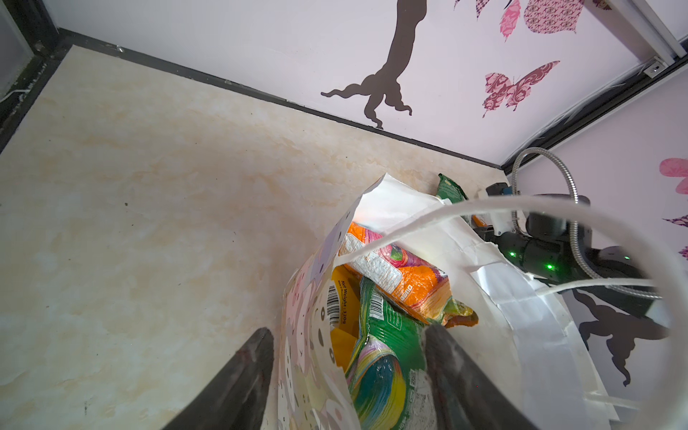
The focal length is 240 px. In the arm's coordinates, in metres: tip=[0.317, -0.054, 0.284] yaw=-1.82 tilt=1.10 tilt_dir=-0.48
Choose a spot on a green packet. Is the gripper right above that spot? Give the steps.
Green packet: at (388, 380)
Going straight down, the gripper lands at: (257, 365)
Gap right in the picture ≈ 0.085 m
Gap up in the picture ≈ -0.013 m
Picture right, in the arm's axes = (cos(yaw), sin(yaw)) = (cos(-1.82), sin(-1.82)) = (-0.247, -0.969)
Picture up, in the arm's axes = (-sin(yaw), cos(yaw)) = (0.969, -0.247)
Move = gap right × picture right + gap up × picture up = 0.085 × (-0.247, -0.969) + (-0.013) × (0.969, -0.247) = (-0.034, -0.079) m
New position = tip + move = (0.317, -0.054) + (-0.034, -0.079) = (0.283, -0.133) m
Distance to move = √((-0.034)² + (-0.079)²) = 0.086 m
Lined up (within 0.02 m)? 0.086 ≥ 0.02, so no
